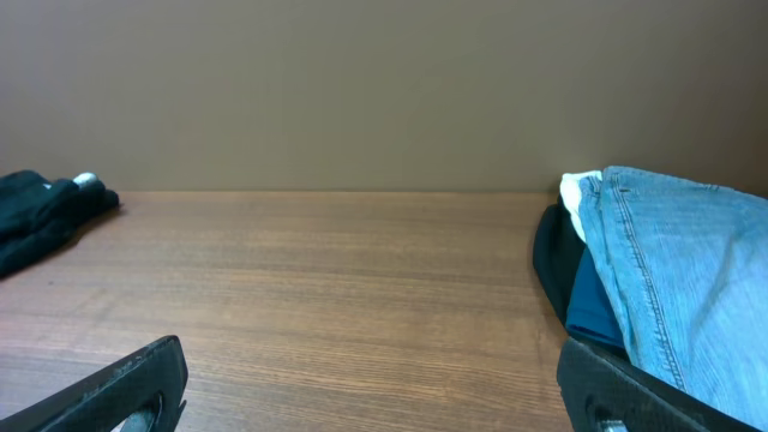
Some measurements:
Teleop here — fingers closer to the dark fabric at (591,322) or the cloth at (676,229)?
The dark fabric.
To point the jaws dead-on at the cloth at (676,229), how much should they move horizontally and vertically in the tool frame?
Right 30.2 cm; down 10.7 cm.
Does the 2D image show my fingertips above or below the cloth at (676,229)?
Below.
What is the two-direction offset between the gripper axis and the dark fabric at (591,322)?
Right 17.4 cm; down 14.3 cm.
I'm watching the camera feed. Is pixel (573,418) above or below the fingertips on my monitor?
Below.
